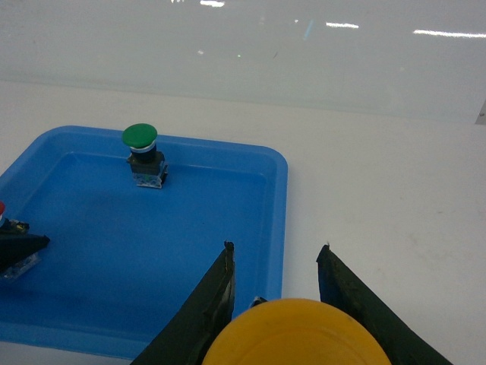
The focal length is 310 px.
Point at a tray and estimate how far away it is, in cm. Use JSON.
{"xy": [130, 250], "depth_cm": 32.5}
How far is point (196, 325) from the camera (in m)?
0.07
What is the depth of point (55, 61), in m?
0.55
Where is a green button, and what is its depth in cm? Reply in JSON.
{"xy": [140, 134], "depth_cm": 33.5}
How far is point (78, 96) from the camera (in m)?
0.53
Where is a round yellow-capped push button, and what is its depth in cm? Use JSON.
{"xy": [282, 331], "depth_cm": 6.2}
